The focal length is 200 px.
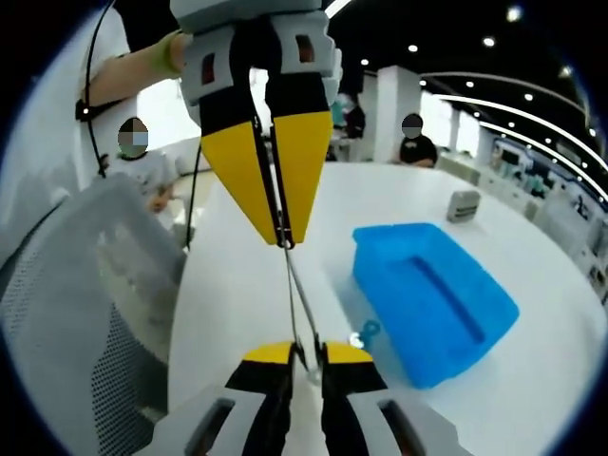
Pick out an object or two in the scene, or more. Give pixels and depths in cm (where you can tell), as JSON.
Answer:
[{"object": "tweezers", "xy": [304, 298]}, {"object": "blue container", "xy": [398, 328], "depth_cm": 14.2}, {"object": "table", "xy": [232, 284], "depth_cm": 20.9}]

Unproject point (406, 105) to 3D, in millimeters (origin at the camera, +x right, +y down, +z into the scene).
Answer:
(1841, -2528, 2747)

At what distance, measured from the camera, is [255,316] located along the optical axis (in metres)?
0.176

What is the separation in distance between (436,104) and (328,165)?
17.421 ft

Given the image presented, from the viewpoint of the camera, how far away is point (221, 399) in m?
0.045

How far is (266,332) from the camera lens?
0.530 feet

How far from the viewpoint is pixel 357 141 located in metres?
2.139

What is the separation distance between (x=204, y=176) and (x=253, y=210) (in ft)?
13.176

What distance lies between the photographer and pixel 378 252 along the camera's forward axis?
0.225 m

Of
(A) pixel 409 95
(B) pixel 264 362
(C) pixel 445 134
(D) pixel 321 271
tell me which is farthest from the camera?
(C) pixel 445 134

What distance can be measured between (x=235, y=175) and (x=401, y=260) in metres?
0.238

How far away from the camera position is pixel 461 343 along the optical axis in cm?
13.5

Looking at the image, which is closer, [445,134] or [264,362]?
[264,362]

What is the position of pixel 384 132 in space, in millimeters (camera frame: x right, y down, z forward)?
(1498, -2122, 3258)

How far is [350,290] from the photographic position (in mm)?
208

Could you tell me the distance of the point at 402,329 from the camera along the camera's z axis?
0.136m

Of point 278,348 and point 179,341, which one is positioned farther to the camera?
point 179,341

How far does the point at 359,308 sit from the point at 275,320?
0.269 feet
